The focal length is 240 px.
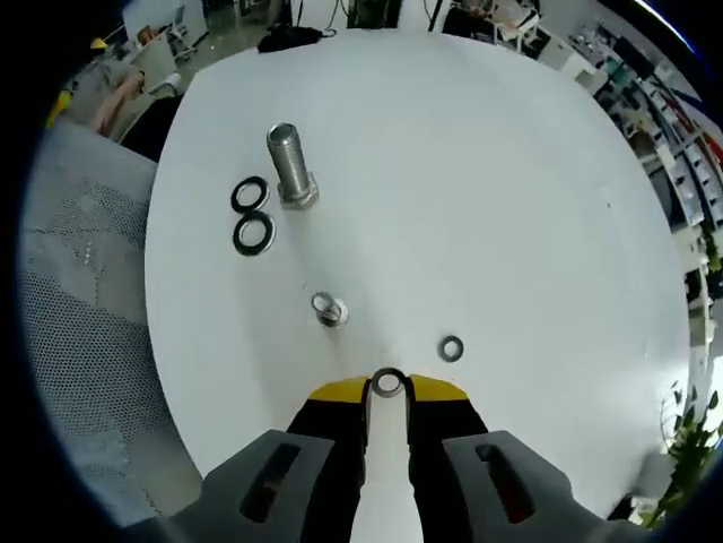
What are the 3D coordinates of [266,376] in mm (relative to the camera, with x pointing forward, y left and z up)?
(138, 76, -71)

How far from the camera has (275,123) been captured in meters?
0.192

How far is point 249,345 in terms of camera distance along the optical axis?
14.2 cm

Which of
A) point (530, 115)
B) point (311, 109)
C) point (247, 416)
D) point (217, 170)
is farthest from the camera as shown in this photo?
point (530, 115)

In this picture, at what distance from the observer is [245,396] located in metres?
0.132

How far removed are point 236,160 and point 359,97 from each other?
0.477ft

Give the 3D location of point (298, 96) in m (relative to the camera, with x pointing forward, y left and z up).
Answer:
(0.206, 0.090, 0.197)

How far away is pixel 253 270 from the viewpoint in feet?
0.508

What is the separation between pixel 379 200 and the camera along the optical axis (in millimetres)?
179

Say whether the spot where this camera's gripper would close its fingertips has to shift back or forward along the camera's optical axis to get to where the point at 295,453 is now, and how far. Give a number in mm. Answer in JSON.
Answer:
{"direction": "back", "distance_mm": 77}

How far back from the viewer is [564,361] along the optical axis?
0.162 meters

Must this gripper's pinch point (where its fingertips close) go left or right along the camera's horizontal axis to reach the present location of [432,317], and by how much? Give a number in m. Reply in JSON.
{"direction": "right", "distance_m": 0.026}

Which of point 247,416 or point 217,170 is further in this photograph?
point 217,170

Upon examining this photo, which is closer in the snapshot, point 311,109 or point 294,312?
point 294,312

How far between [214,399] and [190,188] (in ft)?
0.617

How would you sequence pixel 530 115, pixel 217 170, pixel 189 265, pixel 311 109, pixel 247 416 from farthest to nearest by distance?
pixel 530 115 > pixel 311 109 > pixel 217 170 > pixel 189 265 > pixel 247 416

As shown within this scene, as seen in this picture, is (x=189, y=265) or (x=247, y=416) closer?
(x=247, y=416)

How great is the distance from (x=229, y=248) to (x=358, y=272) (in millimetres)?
102

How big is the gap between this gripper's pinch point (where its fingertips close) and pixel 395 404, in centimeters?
3.7

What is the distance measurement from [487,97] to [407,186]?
226 millimetres

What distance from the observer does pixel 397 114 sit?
0.208 meters

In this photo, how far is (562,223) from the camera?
201 mm

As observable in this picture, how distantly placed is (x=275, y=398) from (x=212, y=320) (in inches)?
2.84

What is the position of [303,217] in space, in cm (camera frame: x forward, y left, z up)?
(16.9, 5.6, 4.0)

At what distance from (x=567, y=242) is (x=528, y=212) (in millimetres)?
62

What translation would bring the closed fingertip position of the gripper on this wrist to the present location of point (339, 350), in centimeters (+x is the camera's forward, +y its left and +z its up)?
(2.1, 3.7, 0.4)

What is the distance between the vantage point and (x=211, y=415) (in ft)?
0.403
